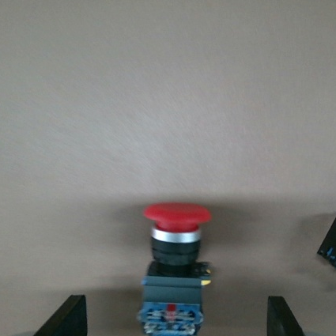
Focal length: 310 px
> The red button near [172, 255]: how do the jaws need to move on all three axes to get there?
0.003 meters to the left, 0.023 meters up, 0.009 meters forward.
